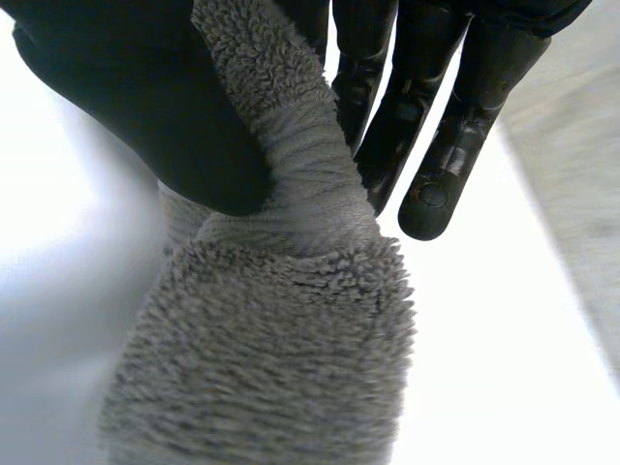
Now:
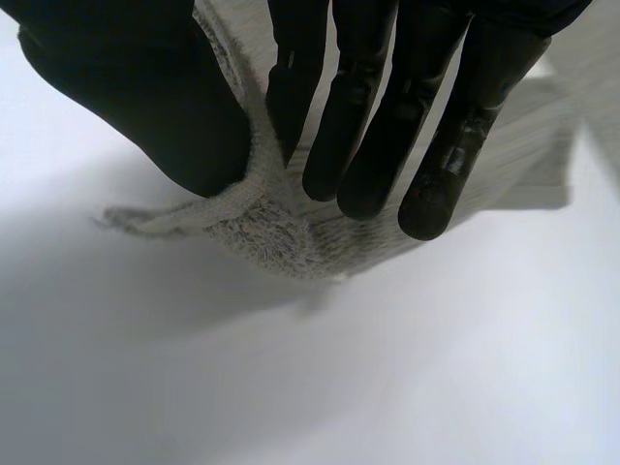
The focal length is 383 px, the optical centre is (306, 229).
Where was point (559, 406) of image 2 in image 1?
out of view
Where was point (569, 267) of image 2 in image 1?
[528, 376]
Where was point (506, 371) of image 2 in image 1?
out of view
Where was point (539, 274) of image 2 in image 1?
[499, 383]
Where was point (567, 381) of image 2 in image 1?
out of view
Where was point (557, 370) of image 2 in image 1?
out of view
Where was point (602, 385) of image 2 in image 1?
out of view
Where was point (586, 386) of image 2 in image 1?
out of view
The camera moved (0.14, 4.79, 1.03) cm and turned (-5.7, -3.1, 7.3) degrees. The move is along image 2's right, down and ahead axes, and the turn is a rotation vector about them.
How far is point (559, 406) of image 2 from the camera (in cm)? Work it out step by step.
Same point in image 1: out of view, so can't triangulate
Depth ≈ 34.3 cm
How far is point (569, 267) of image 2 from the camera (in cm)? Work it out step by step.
Same point in image 1: (528, 376)
Lens distortion: small
Without the rotation = (528, 376) rotated by (5.7, 3.1, -7.3) degrees = (564, 308)
Shift in y = 308 - 267 = 41 px
Pixels from centre = 308 - 229 = 79 px
Depth = (focal length * move down - pixels from centre * move ahead) / shift = (383 * 4.79 - 79 * 1.03) / 41 = (1834.57 - 81.37) / 41 = 1753.2 / 41 = 42.8 cm
